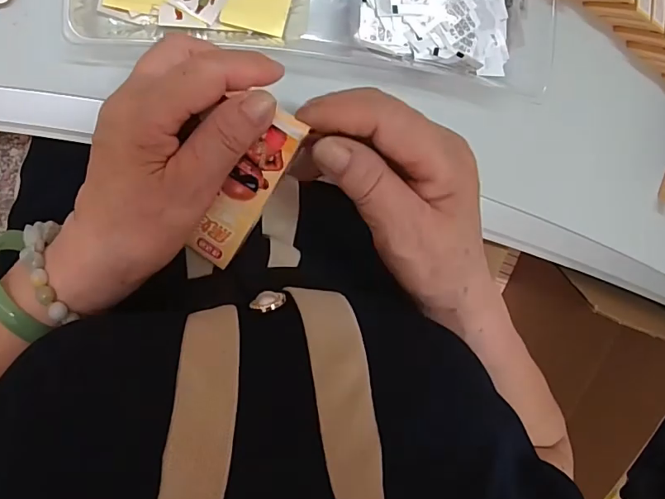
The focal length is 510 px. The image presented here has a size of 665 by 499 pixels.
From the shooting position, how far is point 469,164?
22.8 cm

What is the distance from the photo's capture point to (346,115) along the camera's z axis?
220mm

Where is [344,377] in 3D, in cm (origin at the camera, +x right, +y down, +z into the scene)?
(0.6, 5.3, 21.0)

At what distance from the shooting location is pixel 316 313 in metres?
0.232

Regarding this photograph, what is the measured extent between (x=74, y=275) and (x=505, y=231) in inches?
14.54

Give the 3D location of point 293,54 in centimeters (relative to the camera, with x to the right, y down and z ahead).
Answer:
(-1.9, -12.5, 31.2)

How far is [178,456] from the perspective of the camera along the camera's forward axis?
0.164m

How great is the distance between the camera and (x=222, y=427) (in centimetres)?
17.7

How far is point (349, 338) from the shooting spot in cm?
22.5

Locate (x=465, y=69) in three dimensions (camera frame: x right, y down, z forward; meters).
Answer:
(0.102, -0.125, 0.338)

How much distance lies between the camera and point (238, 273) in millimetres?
280

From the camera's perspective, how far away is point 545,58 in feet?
1.036

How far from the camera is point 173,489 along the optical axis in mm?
158

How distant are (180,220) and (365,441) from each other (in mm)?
120
